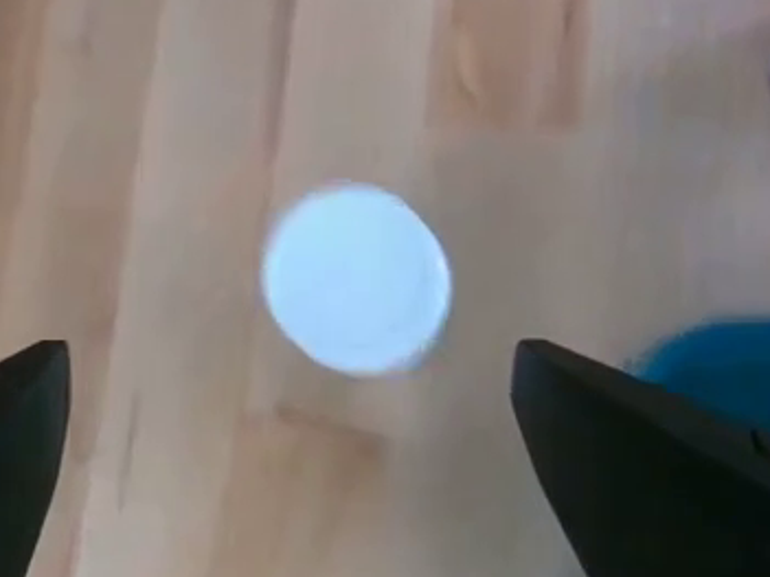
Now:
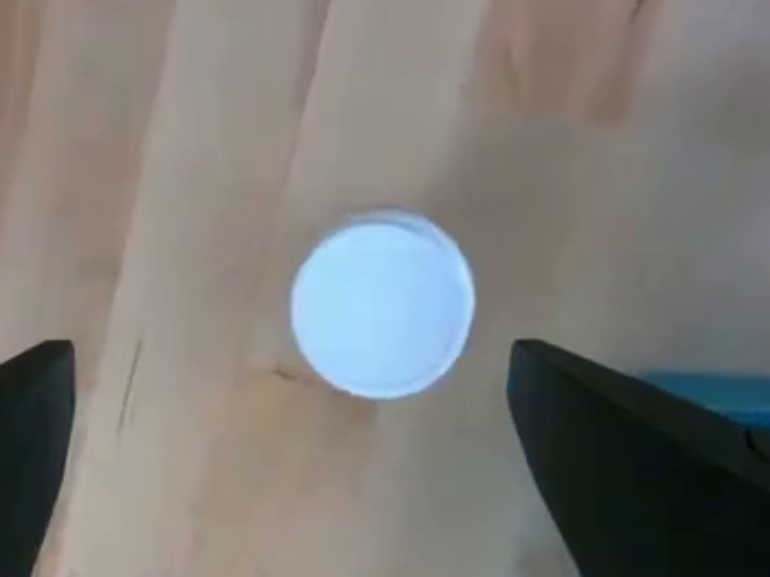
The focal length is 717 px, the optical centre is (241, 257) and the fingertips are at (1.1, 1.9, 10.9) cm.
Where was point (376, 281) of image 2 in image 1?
[350, 261]
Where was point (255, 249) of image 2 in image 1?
[243, 292]
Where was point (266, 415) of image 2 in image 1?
[273, 461]
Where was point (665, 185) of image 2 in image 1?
[628, 177]
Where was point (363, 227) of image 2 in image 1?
[329, 199]
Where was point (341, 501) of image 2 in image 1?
[362, 546]
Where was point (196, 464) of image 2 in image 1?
[203, 525]
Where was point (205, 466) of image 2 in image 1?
[213, 526]
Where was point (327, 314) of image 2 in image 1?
[308, 301]
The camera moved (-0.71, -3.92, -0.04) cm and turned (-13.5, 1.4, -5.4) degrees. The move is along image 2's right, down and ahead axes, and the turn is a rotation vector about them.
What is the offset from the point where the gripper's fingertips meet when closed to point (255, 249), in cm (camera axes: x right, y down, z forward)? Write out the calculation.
Match in image 1: (243, 292)
Lens distortion: small
With the camera's turn undone = (243, 292) rotated by (13.5, -1.4, 5.4) degrees = (230, 121)
Shift in y = 121 - 249 = -128 px
Pixels from centre = 121 - 257 = -136 px
Depth = (focal length * move down - pixels from centre * move ahead) / shift = (717 * (-3.92) - (-136) * (-0.04)) / (-128) = (-2810.64 - 5.44) / (-128) = -2816.08 / (-128) = 22.0 cm
Right of the camera = (x - centre x) * depth / focal length = (255 - 241) * 22.0 / 717 = 0.4 cm
Down from the camera = (y - centre y) * depth / focal length = (249 - 257) * 22.0 / 717 = -0.2 cm
Offset = (right, down, depth) - fingertips = (0.4, -0.2, 22.0) - (1.1, 1.9, 10.9) = (-0.7, -2.1, 11.1) cm
Between the fingers? no
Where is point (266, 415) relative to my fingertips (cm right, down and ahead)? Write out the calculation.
Match in image 1: (273, 461)
Lens distortion: small
With the camera's turn undone = (273, 461) rotated by (13.5, -1.4, 5.4) degrees = (244, 288)
Shift in y = 288 - 415 = -127 px
Pixels from centre = 288 - 257 = 31 px
Depth = (focal length * move down - pixels from centre * move ahead) / shift = (717 * (-3.92) - 31 * (-0.04)) / (-127) = (-2810.64 - (-1.24)) / (-127) = -2809.4 / (-127) = 22.1 cm
Right of the camera = (x - centre x) * depth / focal length = (266 - 241) * 22.1 / 717 = 0.8 cm
Down from the camera = (y - centre y) * depth / focal length = (415 - 257) * 22.1 / 717 = 4.9 cm
Offset = (right, down, depth) - fingertips = (0.8, 4.9, 22.1) - (1.1, 1.9, 10.9) = (-0.3, 3.0, 11.2) cm
Between the fingers? no
